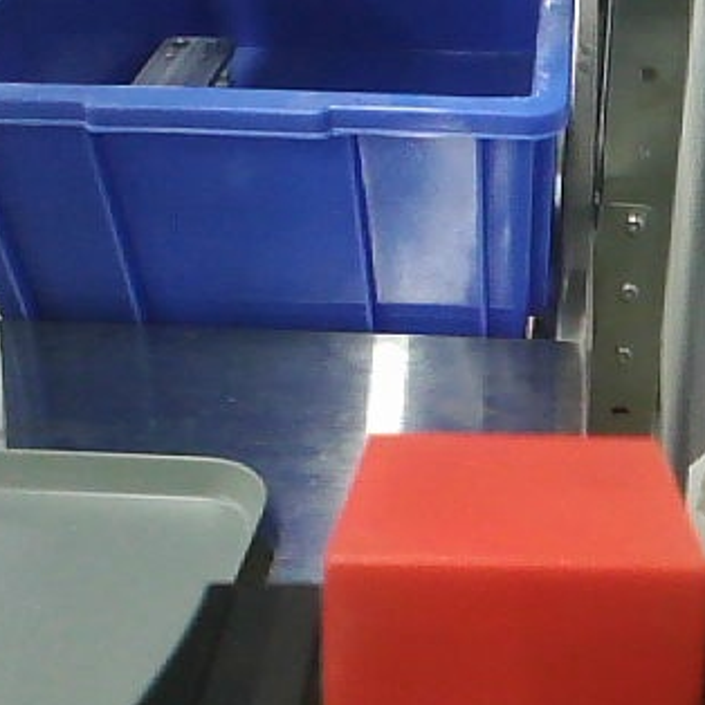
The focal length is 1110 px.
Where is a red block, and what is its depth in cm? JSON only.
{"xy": [519, 589], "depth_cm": 9.6}
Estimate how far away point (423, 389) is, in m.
0.565
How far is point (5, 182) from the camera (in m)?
0.585
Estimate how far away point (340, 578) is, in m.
0.095
